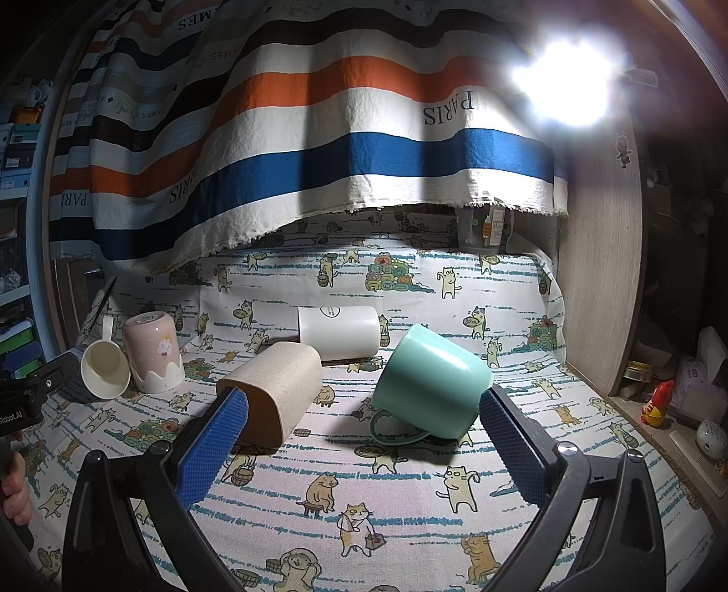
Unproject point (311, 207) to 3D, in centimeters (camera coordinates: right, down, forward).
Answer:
(-8.0, -15.1, 40.3)

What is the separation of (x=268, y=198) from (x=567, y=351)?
0.521m

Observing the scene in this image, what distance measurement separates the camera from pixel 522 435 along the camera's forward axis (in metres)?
0.073

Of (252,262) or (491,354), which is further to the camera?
(252,262)

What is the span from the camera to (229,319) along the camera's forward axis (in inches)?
18.13

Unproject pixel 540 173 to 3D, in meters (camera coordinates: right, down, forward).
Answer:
(0.272, -0.207, 0.332)

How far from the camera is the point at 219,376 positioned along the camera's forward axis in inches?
13.35

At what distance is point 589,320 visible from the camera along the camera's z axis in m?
0.317

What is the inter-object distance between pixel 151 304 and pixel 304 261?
1.163 feet

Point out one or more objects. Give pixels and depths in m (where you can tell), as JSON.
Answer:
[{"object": "green mug", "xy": [430, 386], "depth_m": 0.215}, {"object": "wooden panel", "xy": [596, 282], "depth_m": 0.300}, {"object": "bright lamp", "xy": [564, 82]}]

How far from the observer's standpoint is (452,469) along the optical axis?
201mm

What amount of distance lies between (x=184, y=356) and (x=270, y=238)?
0.293 m

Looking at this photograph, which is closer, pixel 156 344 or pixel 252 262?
pixel 156 344

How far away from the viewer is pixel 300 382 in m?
0.257

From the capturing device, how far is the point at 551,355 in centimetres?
40.2

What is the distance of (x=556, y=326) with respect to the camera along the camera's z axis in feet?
1.332

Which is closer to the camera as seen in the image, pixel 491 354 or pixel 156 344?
pixel 156 344

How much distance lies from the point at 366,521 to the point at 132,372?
0.339 m
